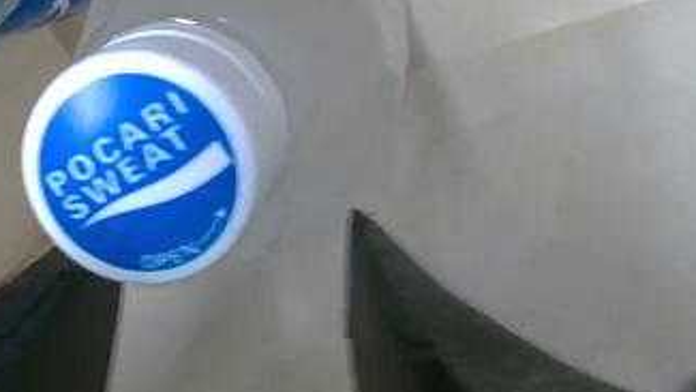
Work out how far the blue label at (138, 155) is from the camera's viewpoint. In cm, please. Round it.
Maybe 10 centimeters.
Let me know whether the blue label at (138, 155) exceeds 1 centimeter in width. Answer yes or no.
Yes.
